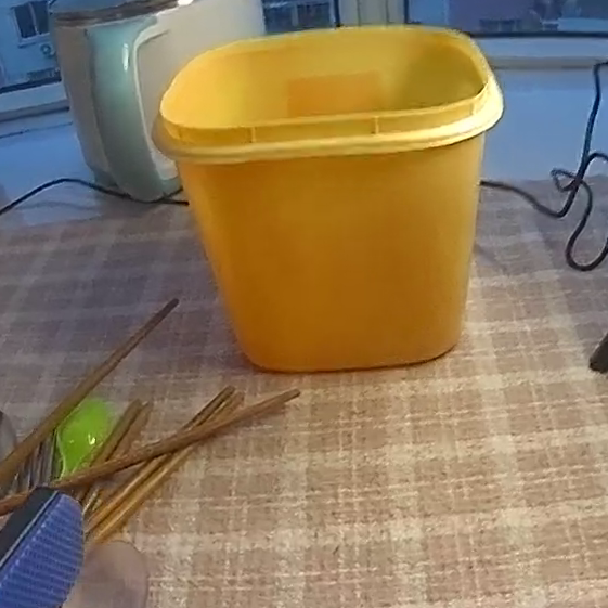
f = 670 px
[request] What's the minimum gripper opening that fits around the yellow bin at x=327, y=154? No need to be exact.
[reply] About 12 cm.
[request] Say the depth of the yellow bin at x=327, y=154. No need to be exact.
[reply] 24 cm.
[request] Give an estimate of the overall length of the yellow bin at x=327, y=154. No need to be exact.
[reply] I make the yellow bin at x=327, y=154 about 17 cm.
